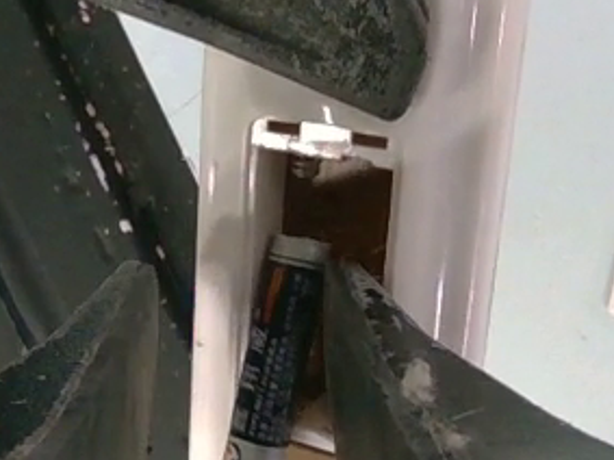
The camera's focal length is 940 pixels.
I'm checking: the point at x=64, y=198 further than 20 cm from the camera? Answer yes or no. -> Yes.
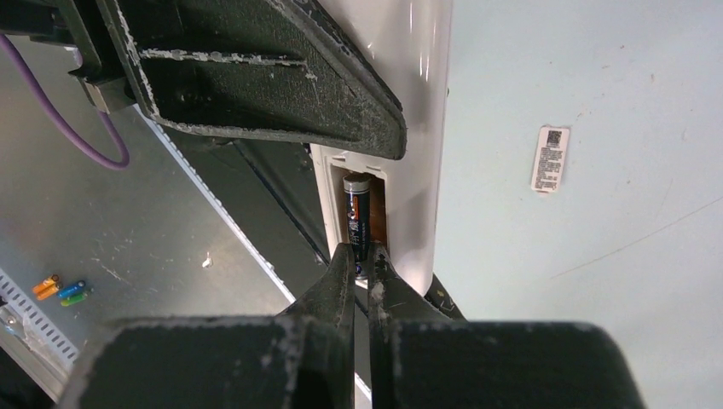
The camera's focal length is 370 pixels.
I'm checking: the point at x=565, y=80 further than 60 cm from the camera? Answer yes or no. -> No.
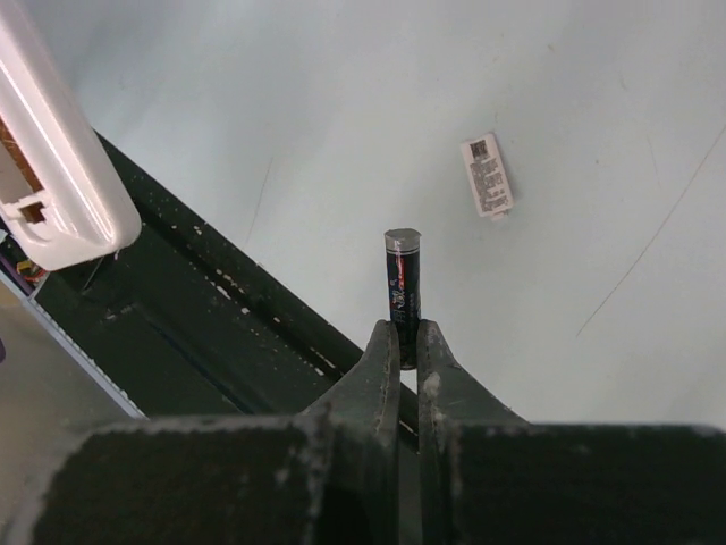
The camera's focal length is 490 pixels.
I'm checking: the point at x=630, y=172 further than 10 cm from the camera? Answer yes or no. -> Yes.
